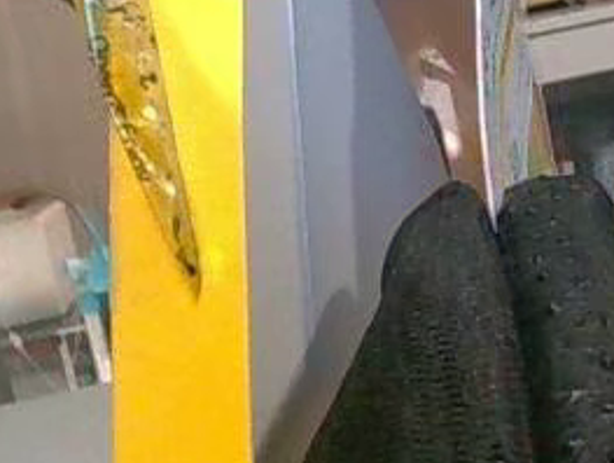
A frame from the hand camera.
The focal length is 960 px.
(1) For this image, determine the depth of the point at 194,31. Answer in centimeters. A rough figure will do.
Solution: 8cm, roughly.
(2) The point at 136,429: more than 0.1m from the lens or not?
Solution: no
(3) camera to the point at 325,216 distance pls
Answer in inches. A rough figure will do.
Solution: Roughly 4in from the viewpoint.
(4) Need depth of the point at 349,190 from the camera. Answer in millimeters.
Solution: The depth is 121mm.
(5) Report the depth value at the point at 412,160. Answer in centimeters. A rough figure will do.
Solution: It's roughly 14cm from the lens.
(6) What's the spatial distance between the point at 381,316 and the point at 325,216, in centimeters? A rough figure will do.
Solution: roughly 4cm
